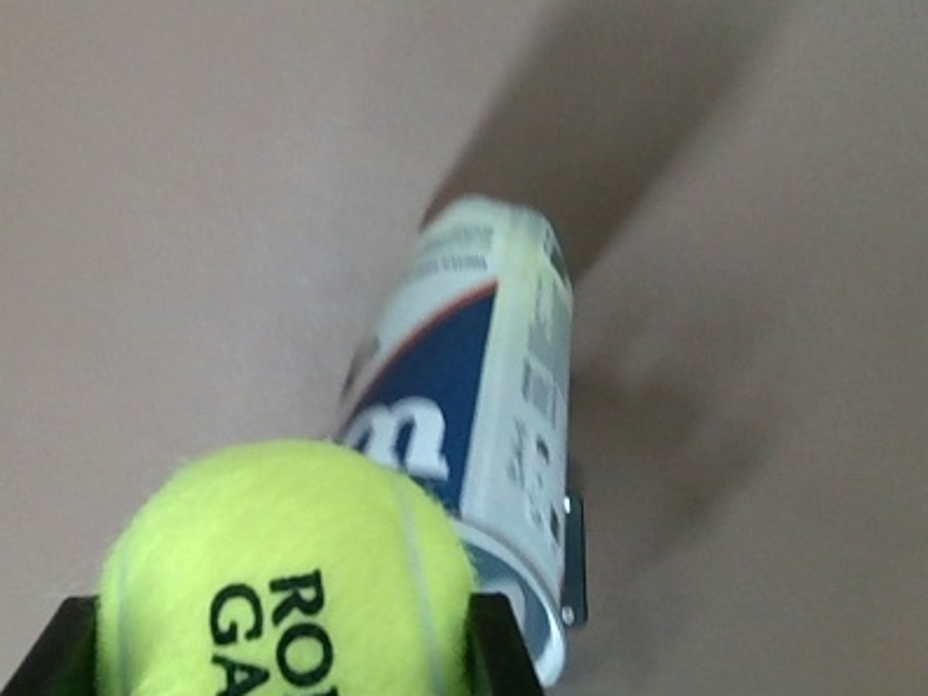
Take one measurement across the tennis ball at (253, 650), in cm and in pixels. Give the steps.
Actual size ≈ 5.7 cm
Opposite edges: (97, 650), (462, 650)
Apparent size = 462 − 97 = 365 px
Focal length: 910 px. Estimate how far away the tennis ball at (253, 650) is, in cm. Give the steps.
Distance = focal length × actual size / apparent size = 910 × 5.7 / 365 = 14.2 cm
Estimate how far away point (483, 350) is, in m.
0.27
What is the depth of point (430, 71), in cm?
37.1
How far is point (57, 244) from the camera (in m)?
0.45
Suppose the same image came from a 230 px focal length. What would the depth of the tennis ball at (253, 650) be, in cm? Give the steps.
Distance = focal length × actual size / apparent size = 230 × 5.7 / 365 = 3.6 cm
